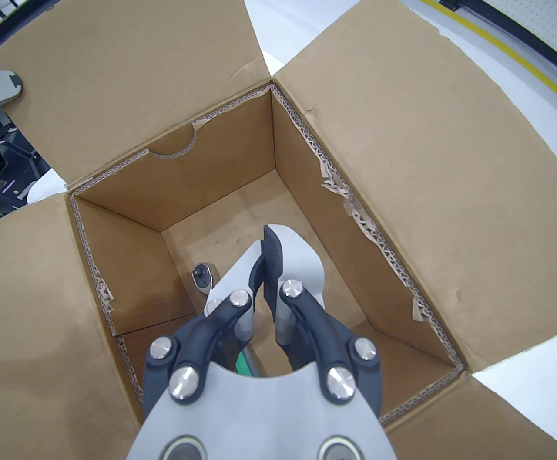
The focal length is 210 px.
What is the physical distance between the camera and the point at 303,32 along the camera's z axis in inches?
51.89

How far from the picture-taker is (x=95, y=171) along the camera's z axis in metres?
0.20

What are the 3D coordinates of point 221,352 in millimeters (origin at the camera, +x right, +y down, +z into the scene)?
(-18, 43, 77)

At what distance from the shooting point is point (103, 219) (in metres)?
0.23

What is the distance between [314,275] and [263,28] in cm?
191.4

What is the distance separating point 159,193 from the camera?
26.2 centimetres

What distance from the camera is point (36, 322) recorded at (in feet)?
0.52

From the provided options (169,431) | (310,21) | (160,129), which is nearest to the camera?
(169,431)

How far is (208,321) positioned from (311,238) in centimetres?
25.6

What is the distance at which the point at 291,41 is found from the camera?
4.273ft

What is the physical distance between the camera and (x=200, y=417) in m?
0.05

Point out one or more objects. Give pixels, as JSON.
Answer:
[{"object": "box walls", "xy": [217, 174]}]

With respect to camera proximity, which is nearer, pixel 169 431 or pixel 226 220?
pixel 169 431

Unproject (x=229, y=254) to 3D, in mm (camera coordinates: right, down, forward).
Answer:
(-62, 33, 325)

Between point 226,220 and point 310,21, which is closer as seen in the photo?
point 226,220

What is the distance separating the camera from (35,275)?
170 millimetres

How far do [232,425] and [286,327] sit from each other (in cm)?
4.2
